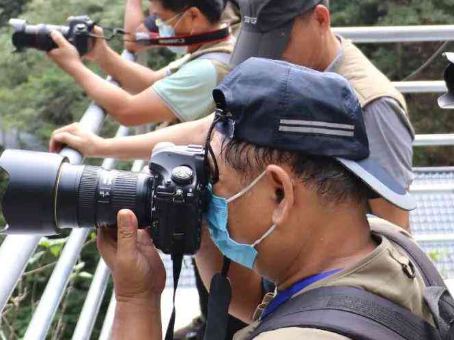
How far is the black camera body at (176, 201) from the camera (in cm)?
107.6
